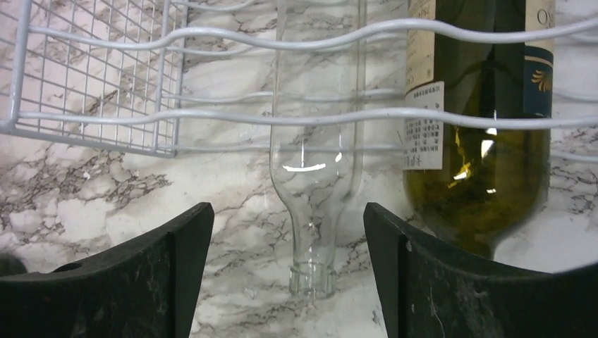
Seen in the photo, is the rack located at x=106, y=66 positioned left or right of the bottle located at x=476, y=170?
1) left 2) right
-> 1)
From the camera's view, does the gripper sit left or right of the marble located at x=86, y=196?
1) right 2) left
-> 1)
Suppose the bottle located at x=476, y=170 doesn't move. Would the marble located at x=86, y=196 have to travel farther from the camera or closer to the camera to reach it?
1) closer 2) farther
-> 1)
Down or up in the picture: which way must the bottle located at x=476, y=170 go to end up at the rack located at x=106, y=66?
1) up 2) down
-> 1)
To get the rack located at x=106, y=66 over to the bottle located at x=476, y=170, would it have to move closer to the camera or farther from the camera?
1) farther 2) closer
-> 2)
